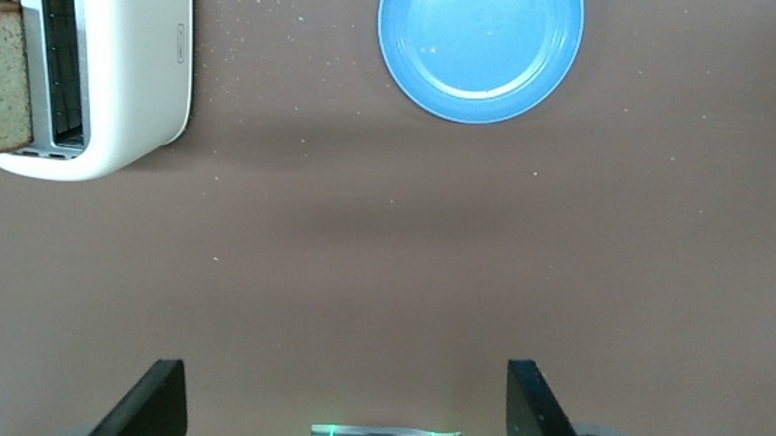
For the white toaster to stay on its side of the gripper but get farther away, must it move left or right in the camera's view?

left

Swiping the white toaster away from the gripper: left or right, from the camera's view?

left

